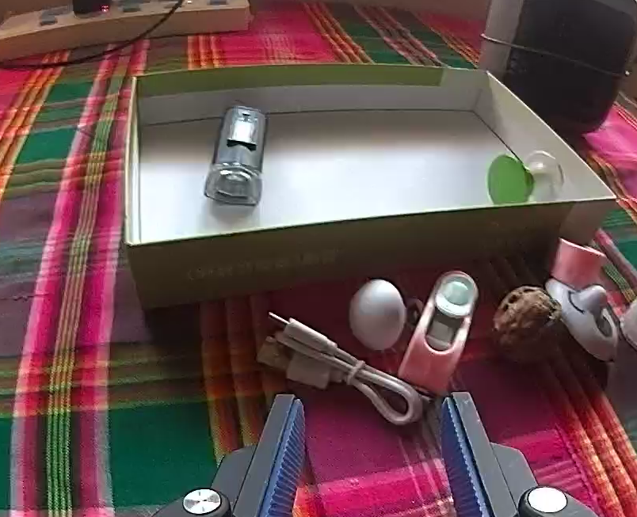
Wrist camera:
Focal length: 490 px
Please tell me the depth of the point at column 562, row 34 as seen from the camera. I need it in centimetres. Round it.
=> Roughly 29cm from the viewpoint.
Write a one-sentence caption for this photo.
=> A gripper reaches toward a walnut, a white cable and other small items beside an open box on a plaid cloth.
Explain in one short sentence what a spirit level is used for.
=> A spirit level is used to check whether a surface is perfectly horizontal or vertical.
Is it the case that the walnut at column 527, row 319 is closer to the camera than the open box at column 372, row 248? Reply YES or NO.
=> YES
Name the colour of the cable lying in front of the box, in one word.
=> White
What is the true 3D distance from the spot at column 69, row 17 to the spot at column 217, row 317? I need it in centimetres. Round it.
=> Straight line: 37cm.
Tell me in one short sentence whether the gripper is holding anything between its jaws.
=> No, there is nothing held between the gripper's jaws.
